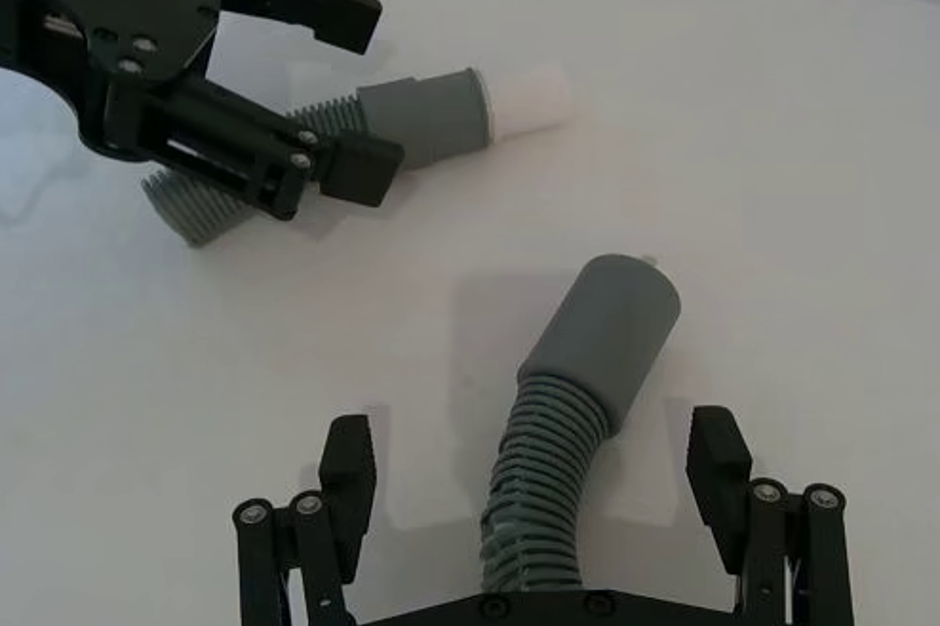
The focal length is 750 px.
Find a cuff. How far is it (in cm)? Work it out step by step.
Pixel: (623, 324)
Edge pixels: (559, 308), (656, 361)
Size in pixels = √((656 - 559)² + (361 - 308)²) = 111 px
Physical size ≈ 2.6 cm
Depth = focal length × physical size / size in pixels = 750 × 2.6 / 111 = 17.6 cm
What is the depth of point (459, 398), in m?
0.20
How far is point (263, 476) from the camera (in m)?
0.20
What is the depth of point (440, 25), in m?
0.28
